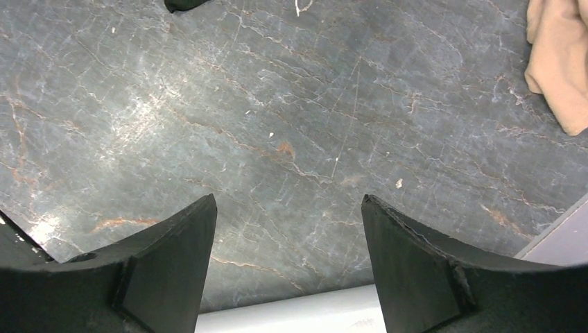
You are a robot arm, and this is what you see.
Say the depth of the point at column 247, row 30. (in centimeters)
It's roughly 30.1 cm from the lens.
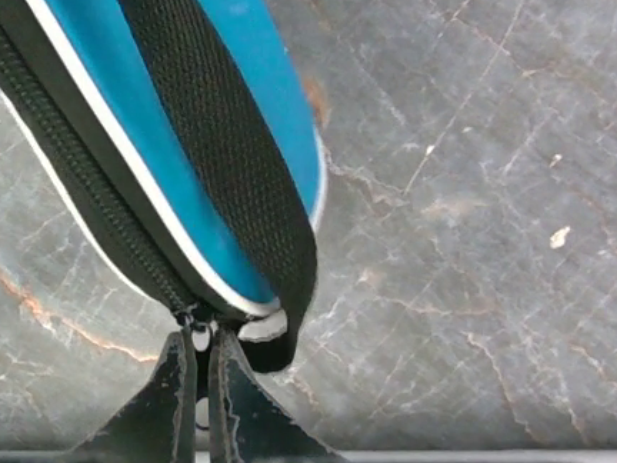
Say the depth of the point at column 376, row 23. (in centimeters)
It's roughly 25.2 cm from the lens.
